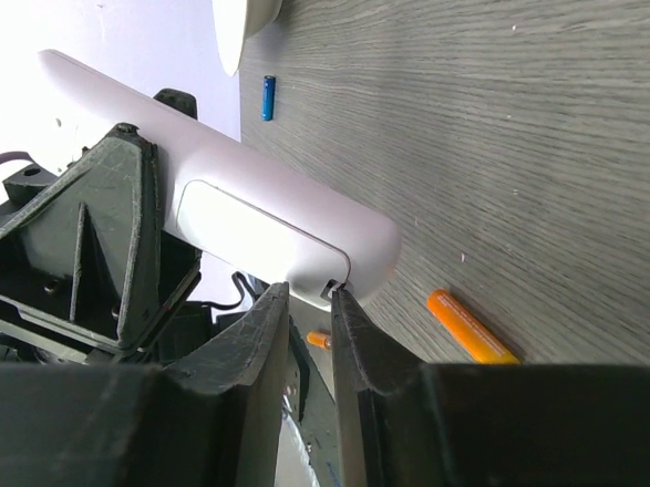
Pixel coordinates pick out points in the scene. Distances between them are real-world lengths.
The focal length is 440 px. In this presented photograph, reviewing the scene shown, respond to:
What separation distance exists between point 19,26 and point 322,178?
505mm

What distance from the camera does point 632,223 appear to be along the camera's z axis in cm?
10.1

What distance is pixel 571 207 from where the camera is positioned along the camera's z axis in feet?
0.38

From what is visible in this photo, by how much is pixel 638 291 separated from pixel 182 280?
0.16 meters

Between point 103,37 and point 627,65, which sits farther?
point 103,37

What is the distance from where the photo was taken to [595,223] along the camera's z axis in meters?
0.11

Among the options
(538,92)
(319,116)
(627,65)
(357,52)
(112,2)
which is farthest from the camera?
(112,2)

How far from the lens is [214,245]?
0.488 feet

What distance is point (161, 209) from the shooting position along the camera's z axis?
0.14 metres

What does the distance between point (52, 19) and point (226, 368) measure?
0.65 meters

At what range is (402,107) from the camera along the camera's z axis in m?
0.19

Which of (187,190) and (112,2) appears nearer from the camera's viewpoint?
(187,190)

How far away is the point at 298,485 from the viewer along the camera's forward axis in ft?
1.49

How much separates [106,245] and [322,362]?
22.4 centimetres

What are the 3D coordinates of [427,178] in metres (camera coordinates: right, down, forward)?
(0.042, -0.027, 0.180)

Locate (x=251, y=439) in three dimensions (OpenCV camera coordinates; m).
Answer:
(-0.012, 0.032, 0.070)

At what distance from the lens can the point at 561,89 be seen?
0.12 metres

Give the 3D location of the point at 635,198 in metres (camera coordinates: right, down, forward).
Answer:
(0.071, -0.010, 0.100)

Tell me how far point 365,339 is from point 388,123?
0.14 metres

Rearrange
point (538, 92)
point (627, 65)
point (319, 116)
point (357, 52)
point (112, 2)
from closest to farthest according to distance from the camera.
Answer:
point (627, 65), point (538, 92), point (357, 52), point (319, 116), point (112, 2)

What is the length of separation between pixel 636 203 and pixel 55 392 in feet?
0.38

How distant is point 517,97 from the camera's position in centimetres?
13.0

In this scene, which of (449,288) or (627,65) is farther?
(449,288)
